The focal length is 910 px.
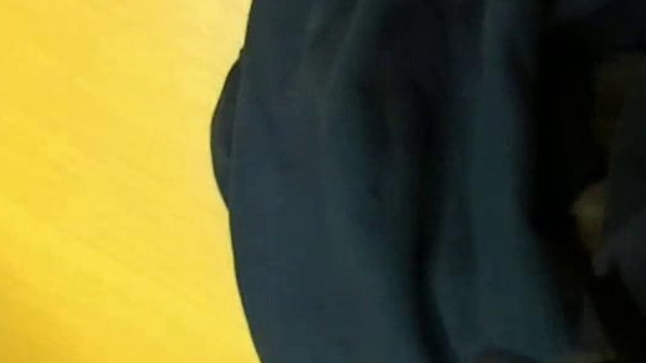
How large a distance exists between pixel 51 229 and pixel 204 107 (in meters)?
0.109

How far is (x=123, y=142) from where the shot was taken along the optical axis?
1.284ft

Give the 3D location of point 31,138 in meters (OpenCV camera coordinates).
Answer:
(-0.119, -0.017, 0.411)

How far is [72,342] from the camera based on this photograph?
46.1cm

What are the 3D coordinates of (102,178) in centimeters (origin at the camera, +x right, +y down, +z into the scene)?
(-9.0, 0.0, 40.5)

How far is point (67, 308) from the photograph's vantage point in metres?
0.451

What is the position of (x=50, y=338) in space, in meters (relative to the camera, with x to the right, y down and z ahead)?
(-0.129, 0.077, 0.466)

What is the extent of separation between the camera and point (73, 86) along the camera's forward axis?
0.388 m

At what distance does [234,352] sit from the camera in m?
0.421

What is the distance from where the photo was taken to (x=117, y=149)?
0.395 m

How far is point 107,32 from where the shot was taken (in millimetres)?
370

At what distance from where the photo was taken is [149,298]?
16.81 inches

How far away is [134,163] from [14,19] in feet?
0.228

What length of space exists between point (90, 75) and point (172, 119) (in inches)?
1.43

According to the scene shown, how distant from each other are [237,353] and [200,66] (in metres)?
0.135

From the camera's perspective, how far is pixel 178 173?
1.270 ft
